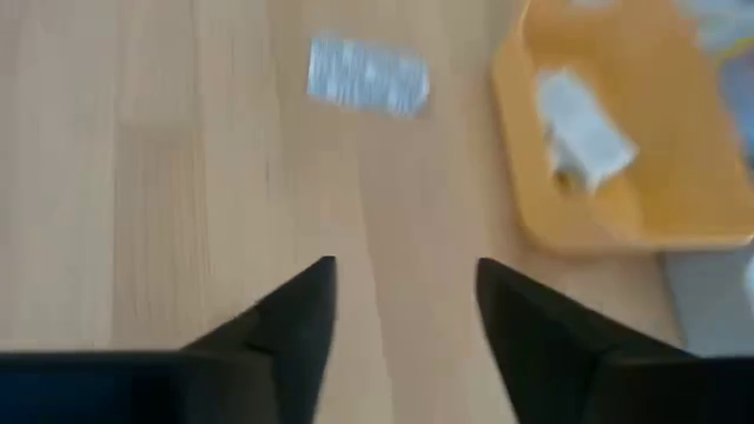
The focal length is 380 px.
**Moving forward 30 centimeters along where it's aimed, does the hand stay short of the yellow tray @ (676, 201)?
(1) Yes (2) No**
2

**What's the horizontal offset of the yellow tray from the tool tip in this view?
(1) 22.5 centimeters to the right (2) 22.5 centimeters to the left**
1

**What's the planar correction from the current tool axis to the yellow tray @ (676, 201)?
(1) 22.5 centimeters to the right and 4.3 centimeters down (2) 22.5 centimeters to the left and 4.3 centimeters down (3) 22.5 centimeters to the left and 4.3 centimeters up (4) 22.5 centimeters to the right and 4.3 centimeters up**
1

